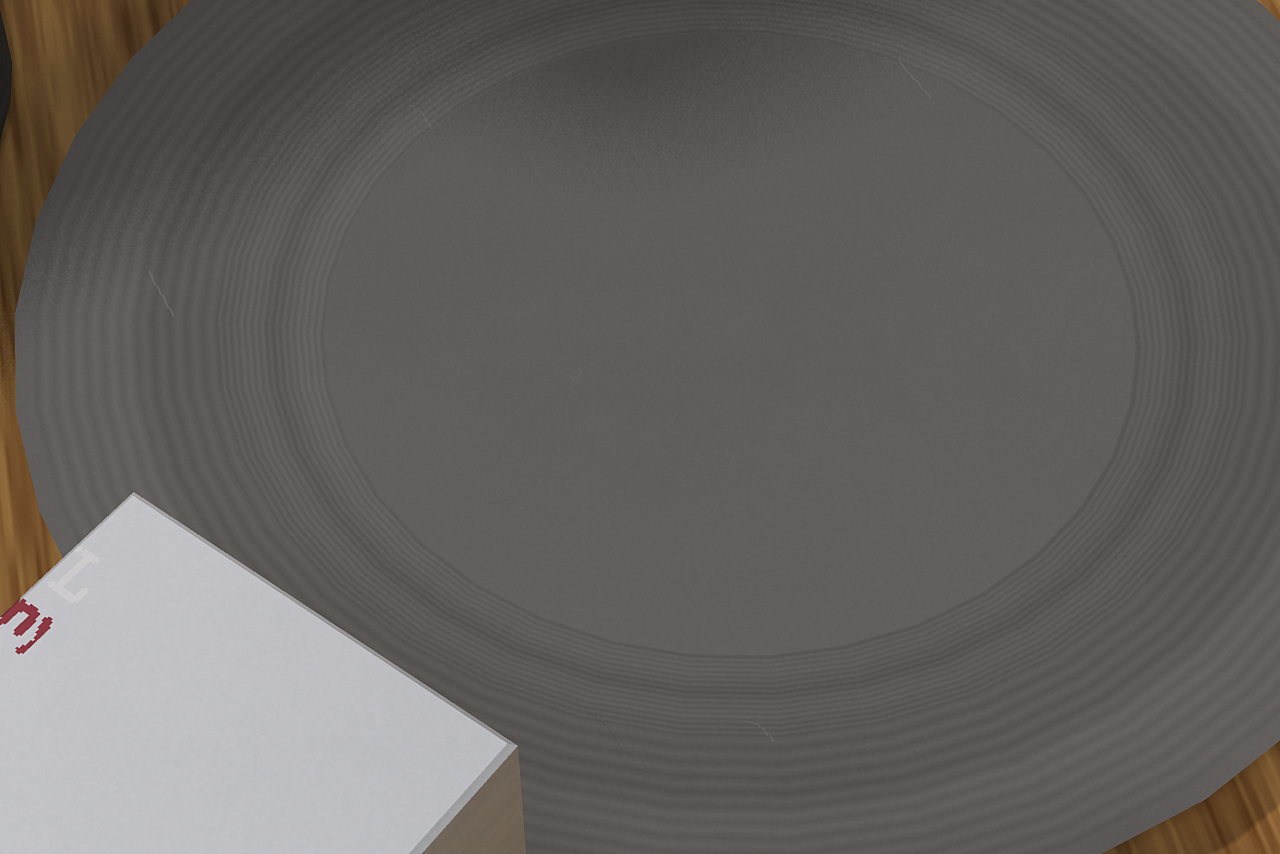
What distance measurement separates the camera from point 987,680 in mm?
425

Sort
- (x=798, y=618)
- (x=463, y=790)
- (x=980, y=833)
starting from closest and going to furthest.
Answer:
(x=463, y=790), (x=980, y=833), (x=798, y=618)

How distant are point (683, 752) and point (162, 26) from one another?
0.689 feet

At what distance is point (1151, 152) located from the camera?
1.639 ft

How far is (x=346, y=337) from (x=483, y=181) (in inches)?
1.83

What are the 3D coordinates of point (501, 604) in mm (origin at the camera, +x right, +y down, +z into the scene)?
(-24, 31, 440)

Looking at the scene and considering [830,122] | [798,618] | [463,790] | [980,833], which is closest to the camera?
[463,790]

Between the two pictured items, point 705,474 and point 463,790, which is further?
point 705,474

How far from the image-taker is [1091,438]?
0.462m

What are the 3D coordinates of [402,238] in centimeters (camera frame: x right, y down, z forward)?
(-4.6, -3.6, 49.2)

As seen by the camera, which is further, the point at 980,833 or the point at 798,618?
the point at 798,618

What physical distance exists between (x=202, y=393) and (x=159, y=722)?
7.21 inches

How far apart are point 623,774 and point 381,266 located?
0.124 meters

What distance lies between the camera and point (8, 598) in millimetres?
446

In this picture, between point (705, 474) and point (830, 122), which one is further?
point (830, 122)

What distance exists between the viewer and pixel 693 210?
0.497 metres

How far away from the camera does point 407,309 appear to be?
0.481 metres

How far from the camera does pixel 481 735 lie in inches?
11.13

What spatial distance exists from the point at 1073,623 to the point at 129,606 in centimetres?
19.2

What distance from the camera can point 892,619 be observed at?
439mm

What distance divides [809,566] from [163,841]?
19.0 cm

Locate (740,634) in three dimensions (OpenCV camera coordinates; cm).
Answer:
(1.7, 3.5, 43.7)

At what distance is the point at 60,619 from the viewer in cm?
29.2
